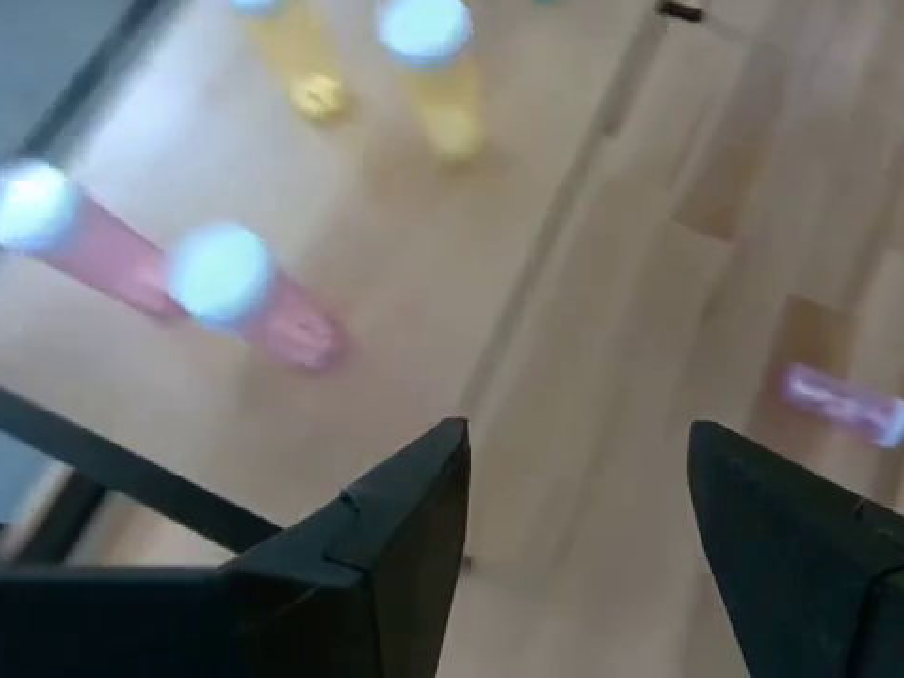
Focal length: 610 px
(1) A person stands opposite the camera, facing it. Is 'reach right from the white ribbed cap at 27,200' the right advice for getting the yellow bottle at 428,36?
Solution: No
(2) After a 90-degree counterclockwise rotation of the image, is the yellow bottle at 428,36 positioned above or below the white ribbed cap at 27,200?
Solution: Above
